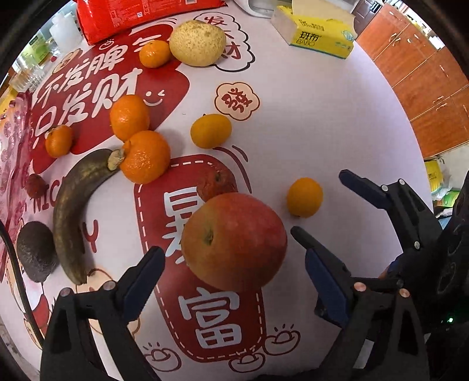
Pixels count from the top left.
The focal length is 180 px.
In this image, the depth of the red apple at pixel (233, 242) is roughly 9.6 cm.
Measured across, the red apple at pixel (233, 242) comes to 6.6 cm.
